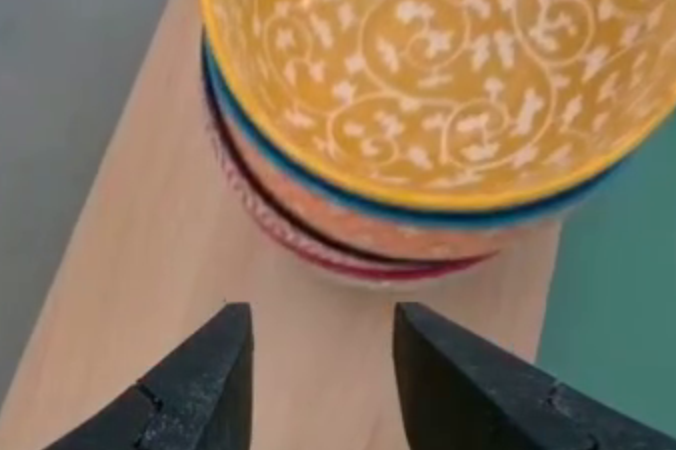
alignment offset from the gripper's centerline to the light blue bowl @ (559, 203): 0.054m to the right, 0.011m up
